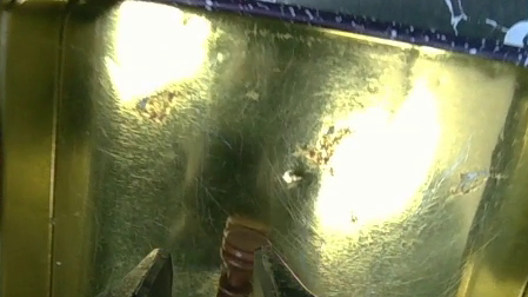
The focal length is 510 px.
Input: How far does the arm still need to advance before the fingertips are even with the shiny gold tray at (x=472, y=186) in mm?
Output: 28 mm
Input: Determine whether the shiny gold tray is positioned to the right of the gripper in the frame. Write 1 for yes and 0 for no.
Output: 1
